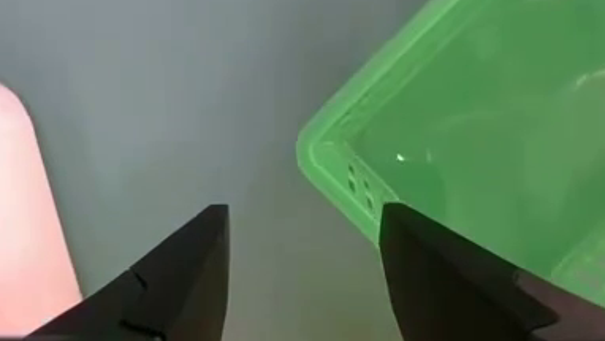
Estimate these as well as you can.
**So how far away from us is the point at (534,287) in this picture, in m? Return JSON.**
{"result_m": 0.073}

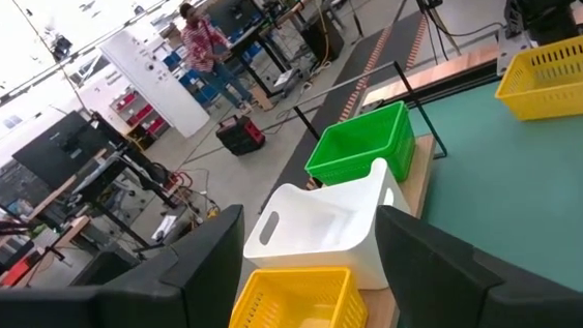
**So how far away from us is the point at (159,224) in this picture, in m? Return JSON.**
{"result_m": 3.463}

